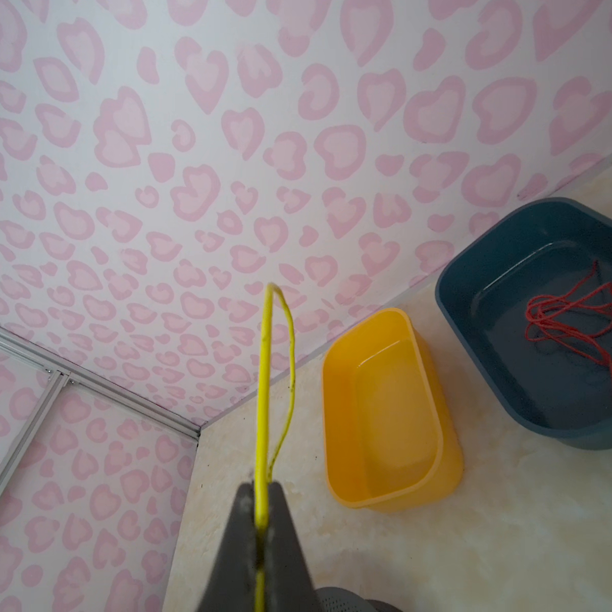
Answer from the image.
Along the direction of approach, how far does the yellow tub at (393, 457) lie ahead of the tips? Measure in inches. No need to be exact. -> 10 in.
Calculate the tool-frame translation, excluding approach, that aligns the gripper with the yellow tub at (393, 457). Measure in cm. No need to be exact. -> Right 18 cm; down 28 cm.
